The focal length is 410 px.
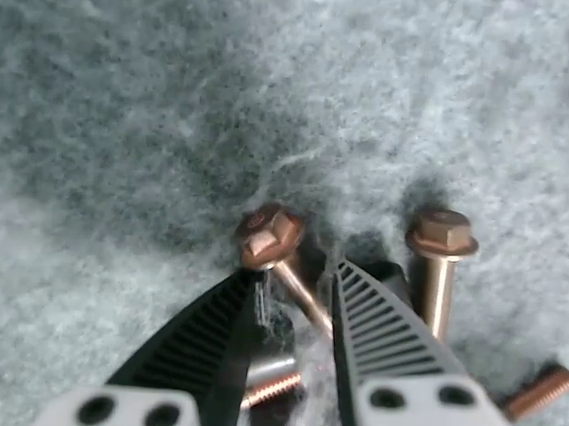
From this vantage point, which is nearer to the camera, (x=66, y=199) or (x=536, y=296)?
(x=66, y=199)

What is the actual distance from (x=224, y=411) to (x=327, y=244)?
55mm

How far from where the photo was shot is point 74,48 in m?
0.101

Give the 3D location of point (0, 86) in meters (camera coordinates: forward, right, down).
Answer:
(0.100, -0.070, -0.031)

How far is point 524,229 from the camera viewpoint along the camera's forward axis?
13.4cm

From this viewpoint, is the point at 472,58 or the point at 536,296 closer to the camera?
the point at 472,58

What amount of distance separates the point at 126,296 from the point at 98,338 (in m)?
0.015

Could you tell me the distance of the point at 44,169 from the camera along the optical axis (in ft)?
0.350

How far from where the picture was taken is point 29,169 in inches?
4.18

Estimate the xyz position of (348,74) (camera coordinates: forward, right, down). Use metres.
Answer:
(0.113, 0.018, -0.038)

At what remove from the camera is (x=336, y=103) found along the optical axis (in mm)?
114

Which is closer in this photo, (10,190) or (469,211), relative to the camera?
(10,190)

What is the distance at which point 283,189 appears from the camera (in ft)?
0.387

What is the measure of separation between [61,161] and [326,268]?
0.261ft

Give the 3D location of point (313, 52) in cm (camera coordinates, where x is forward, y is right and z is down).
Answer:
(11.0, 0.8, -4.3)

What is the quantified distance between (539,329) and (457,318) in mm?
33

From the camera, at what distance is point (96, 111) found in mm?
105

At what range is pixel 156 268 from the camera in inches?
4.64

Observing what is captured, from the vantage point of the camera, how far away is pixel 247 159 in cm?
11.4

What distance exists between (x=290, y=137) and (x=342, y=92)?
0.062 ft

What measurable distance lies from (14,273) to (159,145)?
53mm
